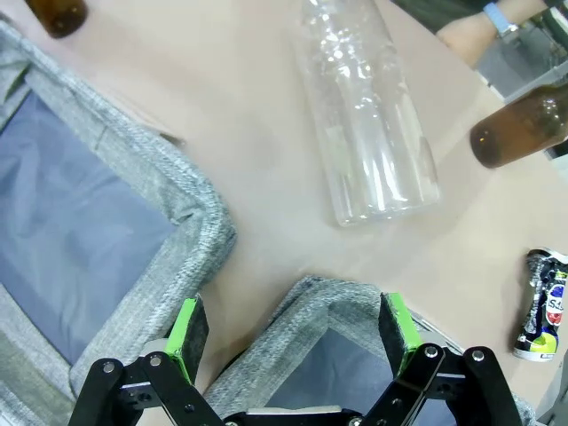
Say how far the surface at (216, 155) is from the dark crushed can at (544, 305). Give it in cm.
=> About 36.8 cm
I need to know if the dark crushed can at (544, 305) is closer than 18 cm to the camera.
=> No
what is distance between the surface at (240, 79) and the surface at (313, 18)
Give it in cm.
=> About 11.2 cm
